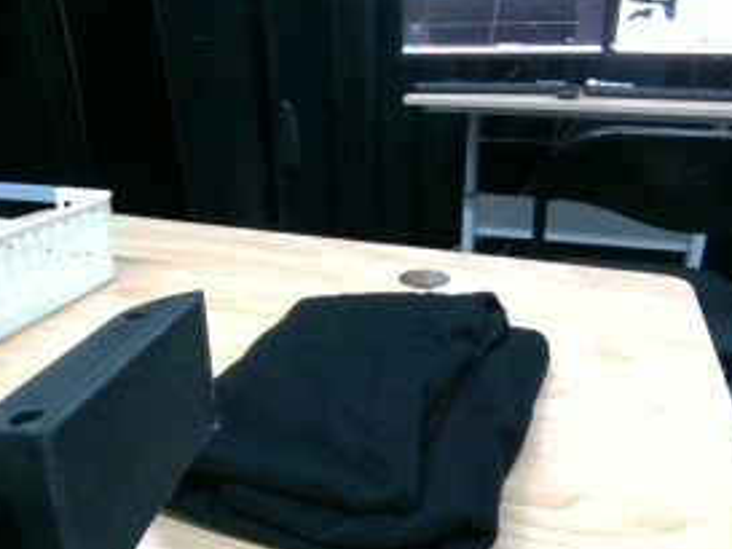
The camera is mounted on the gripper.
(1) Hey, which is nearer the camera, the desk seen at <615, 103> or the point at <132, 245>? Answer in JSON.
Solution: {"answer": "point at <132, 245>"}
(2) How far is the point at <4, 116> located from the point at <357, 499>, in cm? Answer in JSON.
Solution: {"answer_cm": 152.7}
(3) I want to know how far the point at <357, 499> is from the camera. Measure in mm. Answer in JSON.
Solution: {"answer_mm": 245}
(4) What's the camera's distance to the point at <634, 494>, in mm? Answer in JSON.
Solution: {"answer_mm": 282}
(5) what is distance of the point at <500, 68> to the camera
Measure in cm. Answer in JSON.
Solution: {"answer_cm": 187.1}
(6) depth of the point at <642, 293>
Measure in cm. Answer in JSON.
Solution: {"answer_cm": 51.3}
